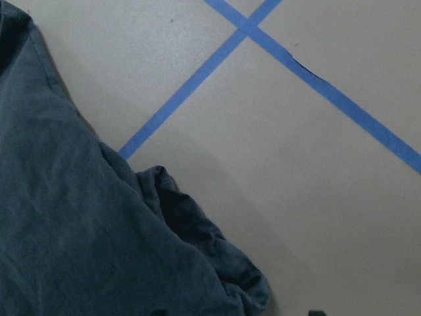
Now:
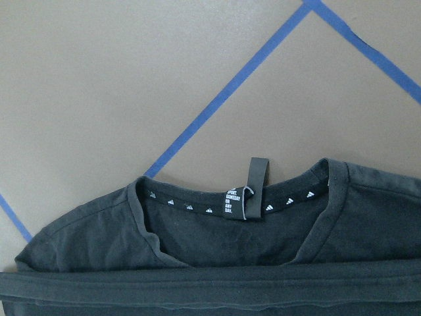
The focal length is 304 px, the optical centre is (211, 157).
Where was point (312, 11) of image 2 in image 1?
[247, 37]
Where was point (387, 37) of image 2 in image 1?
[335, 65]
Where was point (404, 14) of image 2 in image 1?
[352, 39]
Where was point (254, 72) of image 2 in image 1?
[181, 104]
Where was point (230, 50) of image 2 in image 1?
[154, 79]
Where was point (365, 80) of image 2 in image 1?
[312, 114]
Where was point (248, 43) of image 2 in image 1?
[175, 72]
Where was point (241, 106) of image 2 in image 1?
[165, 146]
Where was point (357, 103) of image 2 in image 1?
[304, 141]
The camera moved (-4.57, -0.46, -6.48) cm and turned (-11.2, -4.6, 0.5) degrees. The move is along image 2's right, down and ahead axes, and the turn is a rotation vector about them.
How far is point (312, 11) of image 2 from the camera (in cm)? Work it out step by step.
In image 1: (247, 37)
Lens distortion: small
With the camera's turn undone = (247, 37) rotated by (11.2, 4.6, -0.5) degrees = (276, -41)
Parallax in y = -41 − 11 = -52 px
Pixels from centre = -41 − 157 = -198 px
Depth = (focal length × move down − pixels from centre × move ahead) ÷ parallax = (304 × (-0.46) − (-198) × (-6.48)) ÷ (-52) = (-139.84 − 1283.04) ÷ (-52) = -1422.88 ÷ (-52) = 27.4 cm
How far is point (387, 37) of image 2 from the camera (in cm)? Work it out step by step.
In image 1: (335, 65)
Lens distortion: small
With the camera's turn undone = (335, 65) rotated by (11.2, 4.6, -0.5) degrees = (376, -12)
Parallax in y = -12 − 37 = -49 px
Pixels from centre = -12 − 157 = -169 px
Depth = (focal length × move down − pixels from centre × move ahead) ÷ parallax = (304 × (-0.46) − (-169) × (-6.48)) ÷ (-49) = (-139.84 − 1095.12) ÷ (-49) = -1234.96 ÷ (-49) = 25.2 cm
